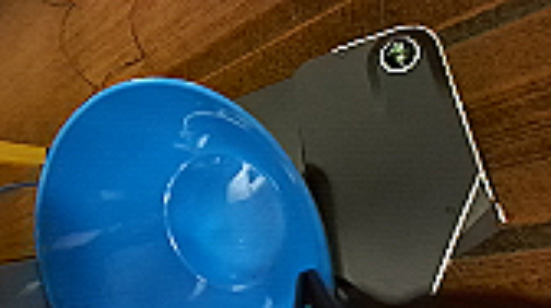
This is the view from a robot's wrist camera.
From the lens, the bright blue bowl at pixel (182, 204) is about 199 millimeters away.
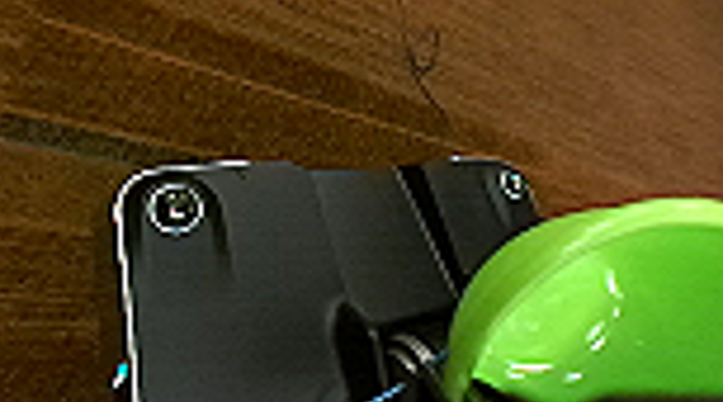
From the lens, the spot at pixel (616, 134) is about 1601 millimeters away.
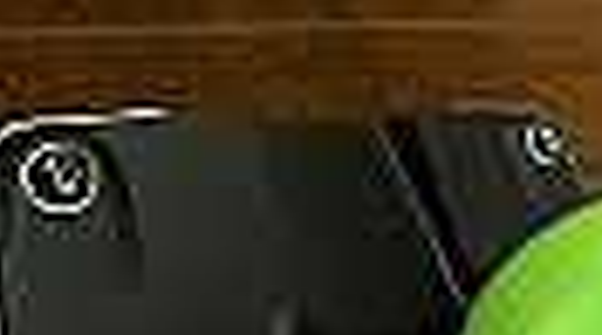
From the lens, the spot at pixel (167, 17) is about 903 millimeters away.
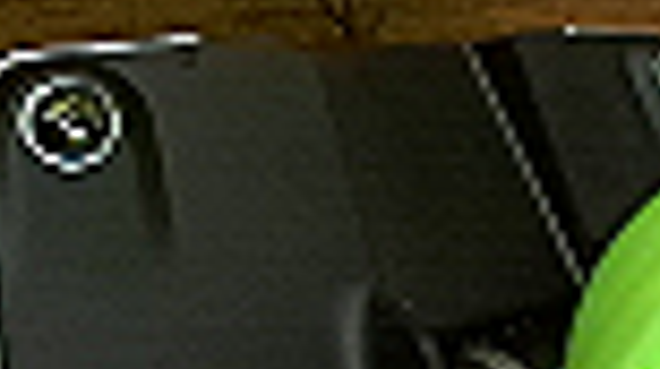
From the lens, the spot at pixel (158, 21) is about 862 millimeters away.
